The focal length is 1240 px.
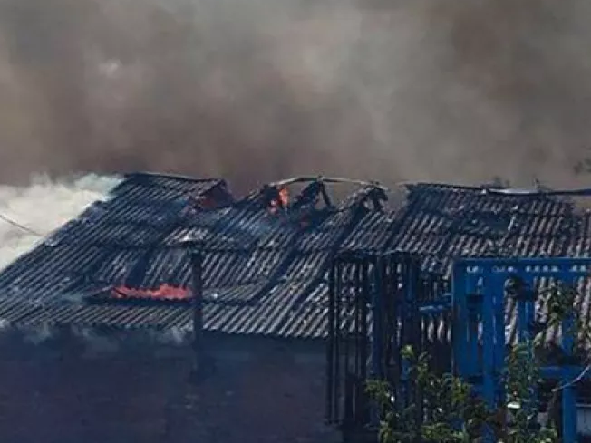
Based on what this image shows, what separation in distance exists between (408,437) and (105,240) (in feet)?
72.8

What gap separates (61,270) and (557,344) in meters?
16.6

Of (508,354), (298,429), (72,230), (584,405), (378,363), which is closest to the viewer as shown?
(508,354)

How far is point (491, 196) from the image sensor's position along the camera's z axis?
28571 mm

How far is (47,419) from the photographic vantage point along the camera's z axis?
75.3 feet

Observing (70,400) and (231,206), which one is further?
(231,206)

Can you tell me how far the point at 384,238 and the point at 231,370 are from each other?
537 centimetres

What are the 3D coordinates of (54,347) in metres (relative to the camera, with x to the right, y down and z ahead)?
(-4.54, 2.38, 23.14)

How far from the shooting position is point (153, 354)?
22.9m

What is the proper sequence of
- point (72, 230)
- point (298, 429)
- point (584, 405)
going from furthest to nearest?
point (72, 230)
point (298, 429)
point (584, 405)

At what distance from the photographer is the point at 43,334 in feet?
75.7

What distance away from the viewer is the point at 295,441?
22.0 metres

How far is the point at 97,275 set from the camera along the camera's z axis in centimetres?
2547

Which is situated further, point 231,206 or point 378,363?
point 231,206

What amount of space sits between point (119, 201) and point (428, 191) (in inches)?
287

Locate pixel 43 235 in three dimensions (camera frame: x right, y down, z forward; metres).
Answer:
(-6.18, 0.33, 30.21)

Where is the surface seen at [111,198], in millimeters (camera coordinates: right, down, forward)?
(-4427, -540, 29617)

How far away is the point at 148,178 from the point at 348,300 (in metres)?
16.4

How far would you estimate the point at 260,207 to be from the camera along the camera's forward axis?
93.5 ft

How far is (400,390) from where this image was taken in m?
13.8

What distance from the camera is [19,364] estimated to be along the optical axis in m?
23.3

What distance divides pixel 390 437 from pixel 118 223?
23407mm

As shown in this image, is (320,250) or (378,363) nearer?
(378,363)
